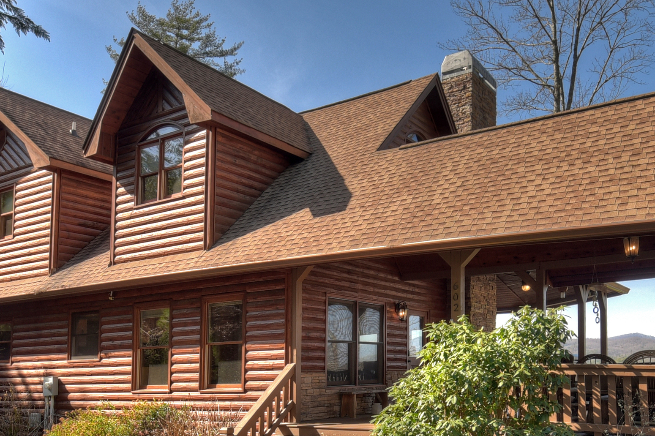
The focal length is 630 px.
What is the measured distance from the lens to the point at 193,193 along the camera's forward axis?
531 inches

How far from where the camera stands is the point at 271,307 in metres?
11.4

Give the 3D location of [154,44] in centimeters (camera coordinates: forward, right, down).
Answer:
(1445, -366, -366)

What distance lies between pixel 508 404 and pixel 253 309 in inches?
227

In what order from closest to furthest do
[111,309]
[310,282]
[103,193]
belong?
[310,282] < [111,309] < [103,193]

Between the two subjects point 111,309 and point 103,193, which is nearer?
point 111,309

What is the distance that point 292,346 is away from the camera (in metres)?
10.8

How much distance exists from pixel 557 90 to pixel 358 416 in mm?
14802

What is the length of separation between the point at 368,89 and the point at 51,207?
336 inches

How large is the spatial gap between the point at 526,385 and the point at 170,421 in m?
7.00

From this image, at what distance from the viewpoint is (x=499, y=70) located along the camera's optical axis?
73.9 feet

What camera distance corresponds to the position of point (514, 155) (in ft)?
35.3

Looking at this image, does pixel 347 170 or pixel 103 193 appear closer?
pixel 347 170

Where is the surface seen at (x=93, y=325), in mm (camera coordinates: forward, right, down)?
(14638, -5309, 2515)

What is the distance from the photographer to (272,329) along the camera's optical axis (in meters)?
11.3

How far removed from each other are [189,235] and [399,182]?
15.0 feet

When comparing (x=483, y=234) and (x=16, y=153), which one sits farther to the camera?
(x=16, y=153)

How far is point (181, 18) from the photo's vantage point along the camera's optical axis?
111 ft

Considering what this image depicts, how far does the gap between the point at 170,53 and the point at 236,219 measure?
4.11 metres

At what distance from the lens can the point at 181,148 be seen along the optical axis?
45.9 ft

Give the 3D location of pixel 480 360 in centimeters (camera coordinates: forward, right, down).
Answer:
(720, 183, 170)

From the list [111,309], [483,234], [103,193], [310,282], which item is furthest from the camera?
[103,193]

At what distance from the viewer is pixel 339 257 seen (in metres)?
9.98
